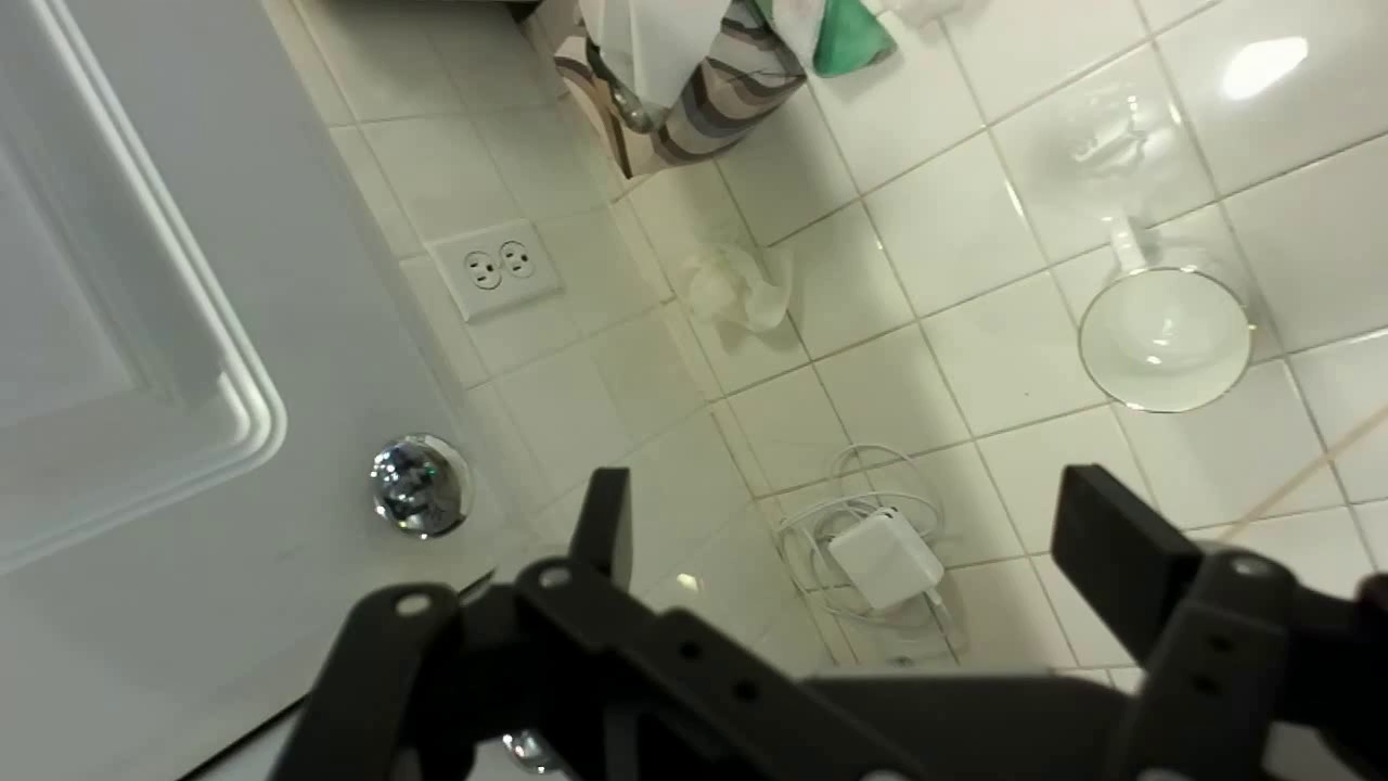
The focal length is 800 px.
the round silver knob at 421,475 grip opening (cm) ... 2.7
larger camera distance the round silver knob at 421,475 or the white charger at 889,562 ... white charger
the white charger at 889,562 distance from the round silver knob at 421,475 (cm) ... 56.7
